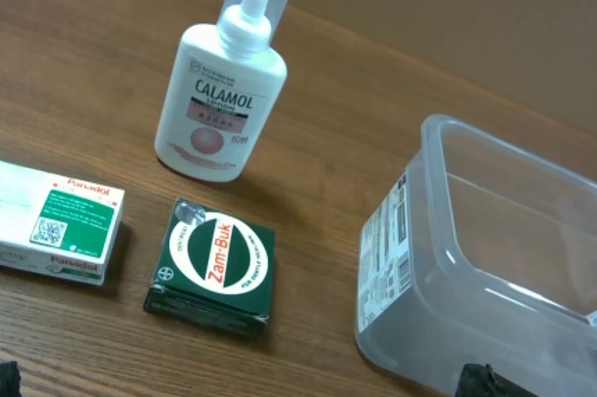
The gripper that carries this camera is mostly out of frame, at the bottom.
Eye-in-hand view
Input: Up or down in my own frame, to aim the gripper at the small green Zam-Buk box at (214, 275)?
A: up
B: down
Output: B
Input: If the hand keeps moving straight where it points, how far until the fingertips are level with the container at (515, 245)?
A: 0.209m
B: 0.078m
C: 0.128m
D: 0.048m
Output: A
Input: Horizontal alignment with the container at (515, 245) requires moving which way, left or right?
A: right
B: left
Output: A
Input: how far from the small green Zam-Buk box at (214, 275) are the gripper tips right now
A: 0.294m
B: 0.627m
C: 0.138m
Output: C
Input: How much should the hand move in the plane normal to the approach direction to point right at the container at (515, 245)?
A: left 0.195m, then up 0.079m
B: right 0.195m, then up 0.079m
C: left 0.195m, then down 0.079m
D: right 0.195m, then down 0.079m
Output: D
